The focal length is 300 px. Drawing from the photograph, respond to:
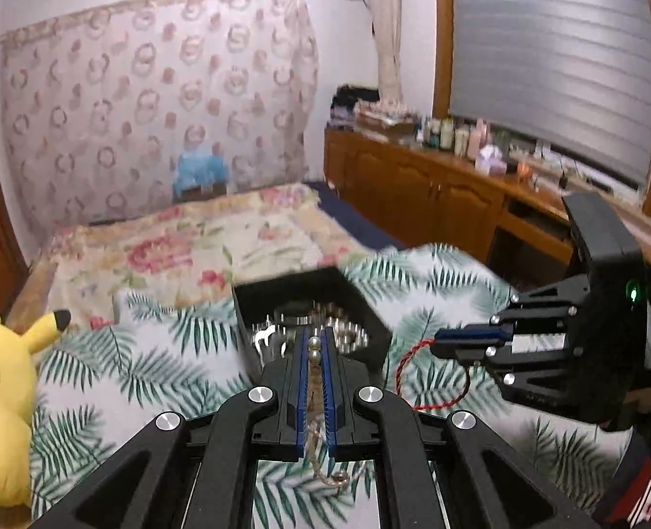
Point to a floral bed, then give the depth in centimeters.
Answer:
(188, 247), 103.6 centimeters

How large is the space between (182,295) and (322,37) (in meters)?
2.066

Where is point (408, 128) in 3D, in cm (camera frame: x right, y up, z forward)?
(53.4, 86.0, 171.4)

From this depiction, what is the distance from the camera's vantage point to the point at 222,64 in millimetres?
1574

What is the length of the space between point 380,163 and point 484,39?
1.117m

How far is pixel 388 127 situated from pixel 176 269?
55.56 inches

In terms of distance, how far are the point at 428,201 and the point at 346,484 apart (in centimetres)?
152.2

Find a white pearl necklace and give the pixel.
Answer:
[315,357]

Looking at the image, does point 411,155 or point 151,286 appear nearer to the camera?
point 151,286

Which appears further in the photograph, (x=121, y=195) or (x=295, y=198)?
(x=121, y=195)

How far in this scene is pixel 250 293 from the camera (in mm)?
326

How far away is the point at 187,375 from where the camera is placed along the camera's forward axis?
0.905ft

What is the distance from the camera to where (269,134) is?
1.975m

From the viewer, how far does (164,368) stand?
0.912 feet

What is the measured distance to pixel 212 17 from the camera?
1.348 metres

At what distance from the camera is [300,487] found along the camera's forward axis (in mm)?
194

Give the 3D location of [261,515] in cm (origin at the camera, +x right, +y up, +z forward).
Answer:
(-4.7, -19.7, 16.8)

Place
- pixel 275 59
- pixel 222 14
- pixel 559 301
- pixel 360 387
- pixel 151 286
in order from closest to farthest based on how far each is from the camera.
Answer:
pixel 360 387
pixel 559 301
pixel 151 286
pixel 222 14
pixel 275 59

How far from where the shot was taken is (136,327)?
31.9cm
